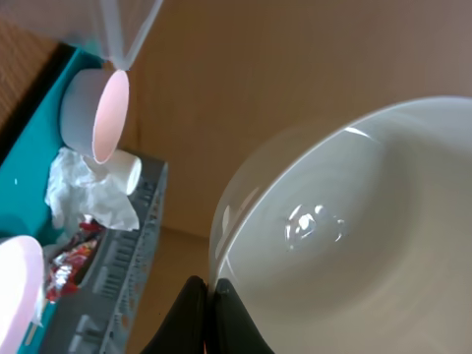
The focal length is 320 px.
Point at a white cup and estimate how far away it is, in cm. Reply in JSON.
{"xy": [94, 102], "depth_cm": 33.6}
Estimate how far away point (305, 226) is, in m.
0.143
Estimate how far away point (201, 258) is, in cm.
127.8
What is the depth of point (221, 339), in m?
0.060
